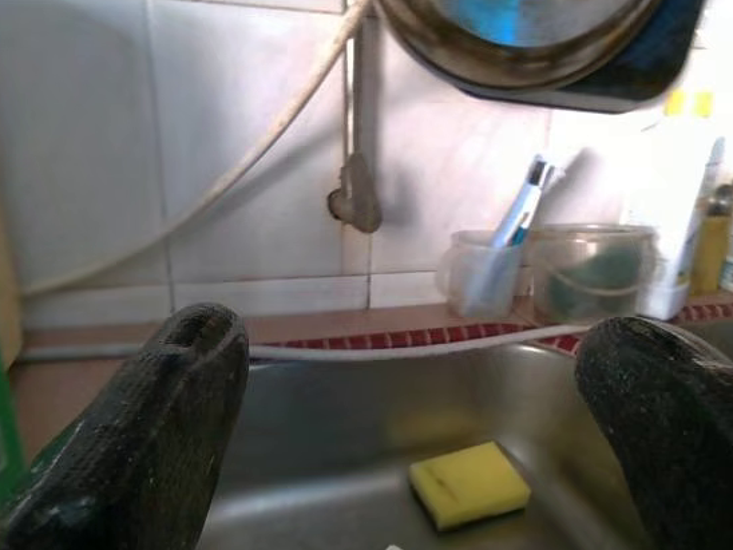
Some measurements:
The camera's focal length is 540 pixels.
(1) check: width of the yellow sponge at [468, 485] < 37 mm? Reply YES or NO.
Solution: NO
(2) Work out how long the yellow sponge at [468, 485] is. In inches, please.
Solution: 3.9 in
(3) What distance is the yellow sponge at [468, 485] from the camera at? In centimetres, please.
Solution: 50.3 cm
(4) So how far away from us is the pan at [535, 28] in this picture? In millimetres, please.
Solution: 441 mm
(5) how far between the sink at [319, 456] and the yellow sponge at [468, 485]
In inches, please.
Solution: 5.6 in
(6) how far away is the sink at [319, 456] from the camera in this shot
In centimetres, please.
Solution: 49.4 cm
